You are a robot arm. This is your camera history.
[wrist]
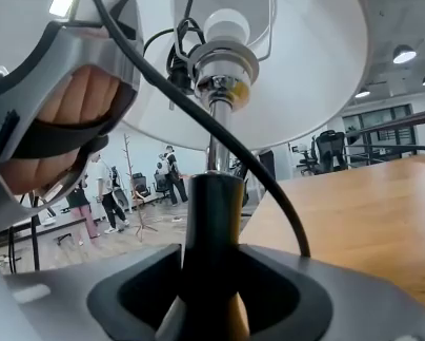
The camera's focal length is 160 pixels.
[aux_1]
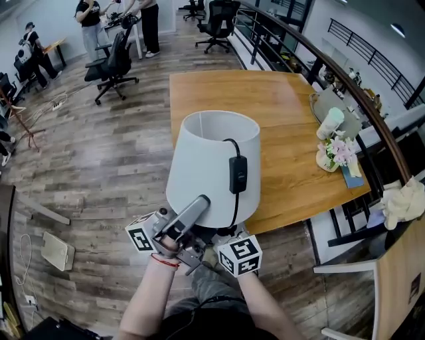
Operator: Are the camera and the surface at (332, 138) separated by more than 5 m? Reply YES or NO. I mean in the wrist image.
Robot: NO
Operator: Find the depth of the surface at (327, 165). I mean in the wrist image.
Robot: about 2.28 m
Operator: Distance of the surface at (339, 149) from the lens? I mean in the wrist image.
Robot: about 2.19 m
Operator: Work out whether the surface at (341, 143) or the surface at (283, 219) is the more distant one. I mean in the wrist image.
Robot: the surface at (341, 143)
